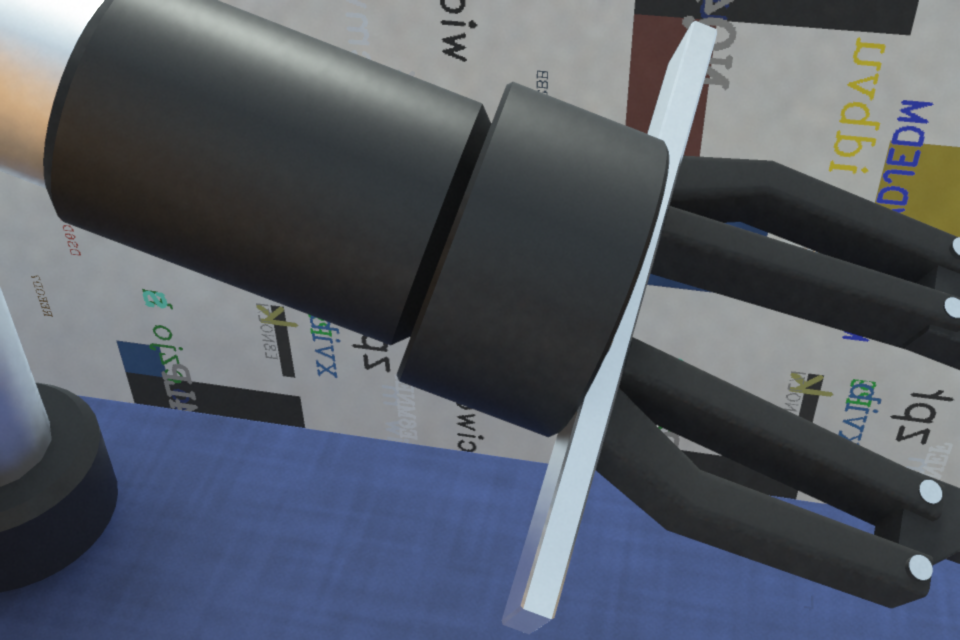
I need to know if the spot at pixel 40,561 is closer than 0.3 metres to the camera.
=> No
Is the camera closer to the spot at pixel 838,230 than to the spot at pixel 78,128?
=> No
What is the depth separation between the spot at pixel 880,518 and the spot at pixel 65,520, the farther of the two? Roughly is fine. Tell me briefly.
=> Just about 0.14 metres.
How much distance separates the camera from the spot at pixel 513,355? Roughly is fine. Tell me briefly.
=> 0.20 metres or so.
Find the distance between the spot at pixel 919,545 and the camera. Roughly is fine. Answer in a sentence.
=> Its depth is about 0.21 metres.
